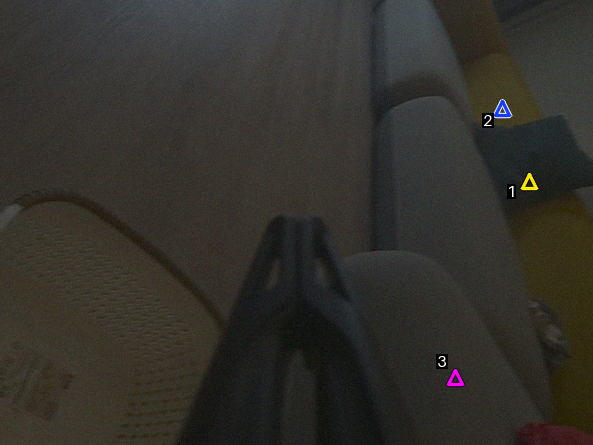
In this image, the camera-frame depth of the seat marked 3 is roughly 0.61 metres.
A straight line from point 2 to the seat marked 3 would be 2.06 metres long.
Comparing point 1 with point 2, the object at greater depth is point 2.
